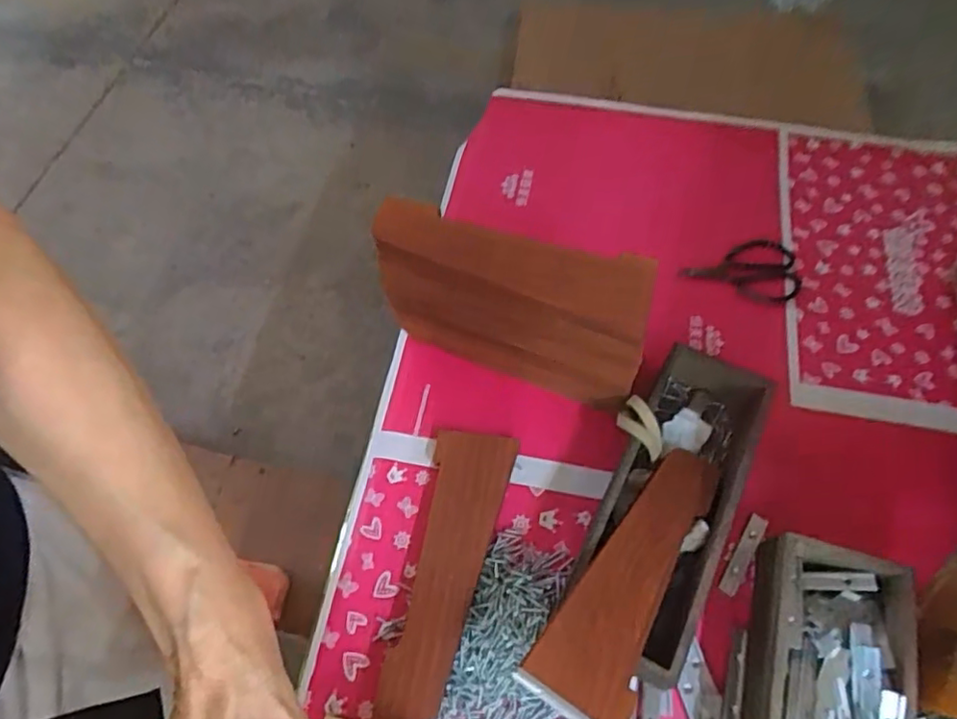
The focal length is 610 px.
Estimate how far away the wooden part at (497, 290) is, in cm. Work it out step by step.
Endpoints: (378, 266), (646, 333)
Physical size: about 26.1 cm
Size in the image = sqrt((646 - 378)^2 + (333 - 266)^2) = 276 px
Distance from the camera = focal length * physical size / size in the image = 610 * 26.1 / 276 = 57.7 cm
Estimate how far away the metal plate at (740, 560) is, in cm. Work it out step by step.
Endpoints: (761, 516), (725, 594)
Physical size: about 7.7 cm
Size in the image = sqrt((761 - 725)^2 + (594 - 516)^2) = 86 px
Distance from the camera = focal length * physical size / size in the image = 610 * 7.7 / 86 = 54.6 cm
